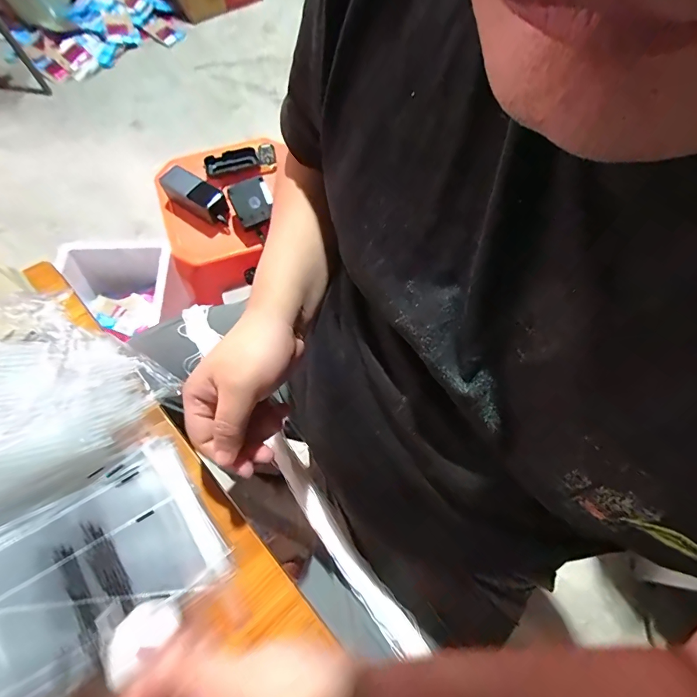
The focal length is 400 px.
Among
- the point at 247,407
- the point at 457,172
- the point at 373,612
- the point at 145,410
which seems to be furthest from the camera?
the point at 373,612

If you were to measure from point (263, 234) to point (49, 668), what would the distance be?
65.9cm

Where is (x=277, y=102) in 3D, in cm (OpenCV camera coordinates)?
(-30.0, -104.2, 171.0)

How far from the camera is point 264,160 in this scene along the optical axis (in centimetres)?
85.4

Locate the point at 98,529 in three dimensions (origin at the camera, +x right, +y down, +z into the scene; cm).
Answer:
(-21.3, 15.4, 34.5)

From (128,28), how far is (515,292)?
2.575 m

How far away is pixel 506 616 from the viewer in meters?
0.428

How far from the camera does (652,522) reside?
0.631 feet

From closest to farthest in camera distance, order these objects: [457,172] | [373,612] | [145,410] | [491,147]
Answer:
[491,147], [457,172], [145,410], [373,612]

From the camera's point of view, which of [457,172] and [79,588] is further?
[79,588]

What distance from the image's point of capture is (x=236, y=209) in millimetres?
747

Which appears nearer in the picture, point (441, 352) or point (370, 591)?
point (441, 352)

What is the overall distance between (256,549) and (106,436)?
0.544 ft

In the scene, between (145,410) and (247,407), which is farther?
(145,410)

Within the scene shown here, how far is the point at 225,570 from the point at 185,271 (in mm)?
605

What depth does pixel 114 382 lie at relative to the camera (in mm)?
368

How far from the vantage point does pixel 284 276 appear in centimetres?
36.5

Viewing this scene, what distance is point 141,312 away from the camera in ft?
3.786

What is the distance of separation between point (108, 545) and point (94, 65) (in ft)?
7.346

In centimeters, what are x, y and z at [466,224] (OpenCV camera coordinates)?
(6.6, -6.9, 22.5)

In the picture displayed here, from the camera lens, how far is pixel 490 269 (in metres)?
0.222

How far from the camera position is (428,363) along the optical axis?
0.251 m

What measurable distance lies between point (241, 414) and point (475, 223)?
0.210 metres
